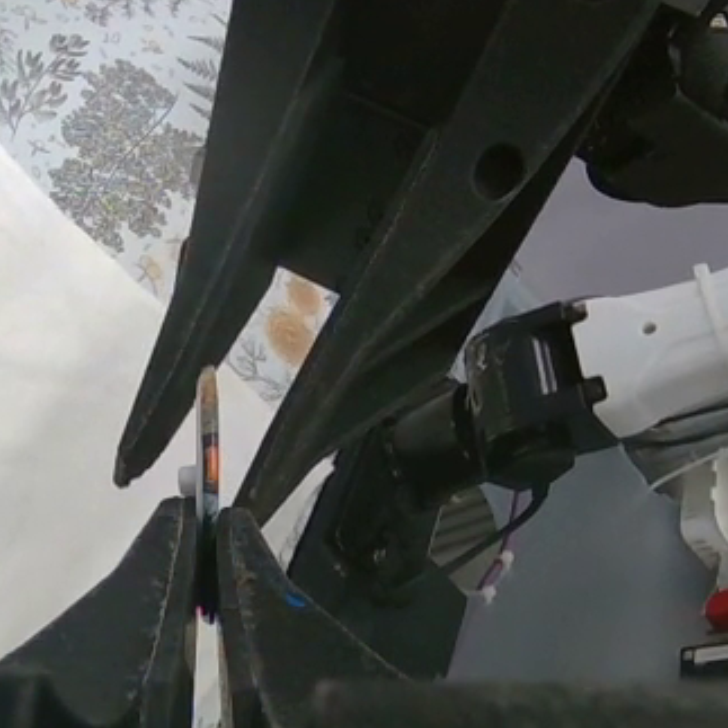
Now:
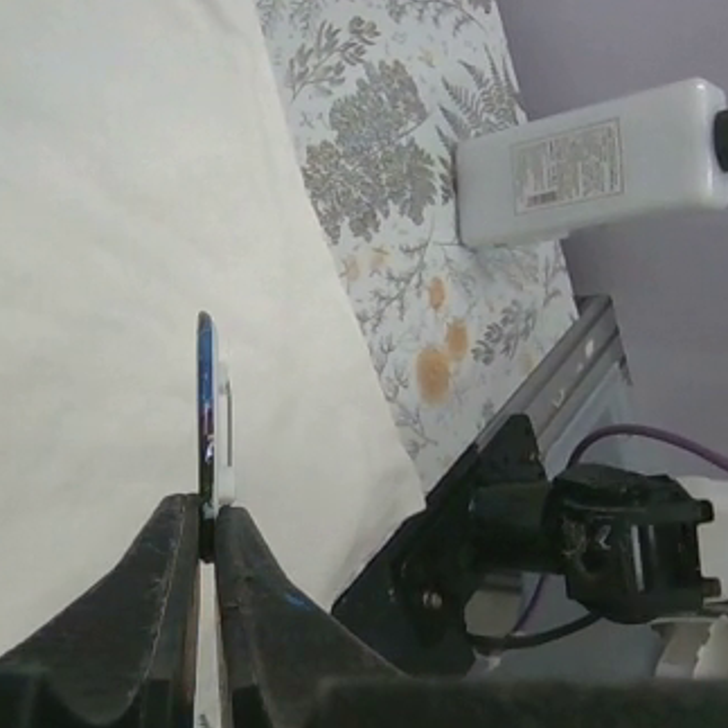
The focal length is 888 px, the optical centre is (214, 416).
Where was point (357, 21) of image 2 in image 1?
[57, 39]
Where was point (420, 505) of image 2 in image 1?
[327, 469]
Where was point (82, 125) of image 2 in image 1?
out of view
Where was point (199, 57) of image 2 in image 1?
out of view
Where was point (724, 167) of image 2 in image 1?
hidden
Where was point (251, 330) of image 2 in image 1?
[52, 366]
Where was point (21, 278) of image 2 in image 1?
out of view
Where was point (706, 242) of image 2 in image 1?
hidden
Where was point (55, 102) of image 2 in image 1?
out of view
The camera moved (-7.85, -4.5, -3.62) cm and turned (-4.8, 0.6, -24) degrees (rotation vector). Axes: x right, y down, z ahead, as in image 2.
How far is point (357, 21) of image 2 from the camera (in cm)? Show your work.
Match in image 1: (57, 39)
Lens distortion: small
Without the rotation = (57, 39) rotated by (4.8, -0.6, 24) degrees = (231, -86)
Shift in x = 231 - 357 = -126 px
Pixels from centre = 231 - 214 = 17 px
Depth = (focal length * move right - pixels from centre * move ahead) / shift = (888 * (-7.85) - 17 * (-3.62)) / (-126) = (-6970.8 - (-61.54)) / (-126) = -6909.26 / (-126) = 54.8 cm
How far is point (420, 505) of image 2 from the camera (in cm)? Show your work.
Match in image 1: (327, 469)
Lens distortion: small
Without the rotation = (327, 469) rotated by (4.8, -0.6, 24) degrees = (302, 436)
Shift in x = 302 - 420 = -118 px
Pixels from centre = 302 - 214 = 88 px
Depth = (focal length * move right - pixels from centre * move ahead) / shift = (888 * (-7.85) - 88 * (-3.62)) / (-118) = (-6970.8 - (-318.56)) / (-118) = -6652.24 / (-118) = 56.4 cm
